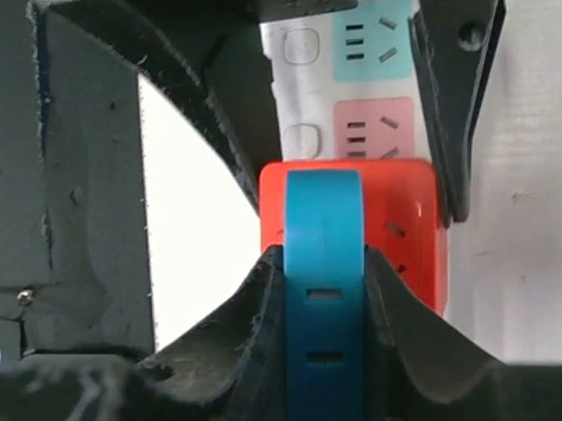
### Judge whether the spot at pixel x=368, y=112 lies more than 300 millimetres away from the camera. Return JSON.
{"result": false}

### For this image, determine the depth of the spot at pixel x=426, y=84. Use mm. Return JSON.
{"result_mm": 170}

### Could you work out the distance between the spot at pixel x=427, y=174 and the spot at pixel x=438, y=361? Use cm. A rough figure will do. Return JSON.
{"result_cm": 11}

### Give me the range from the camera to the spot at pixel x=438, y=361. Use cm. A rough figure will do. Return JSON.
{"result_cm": 8}

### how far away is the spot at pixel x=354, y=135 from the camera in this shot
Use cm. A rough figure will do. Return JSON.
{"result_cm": 25}

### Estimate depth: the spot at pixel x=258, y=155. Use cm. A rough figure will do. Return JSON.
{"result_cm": 21}

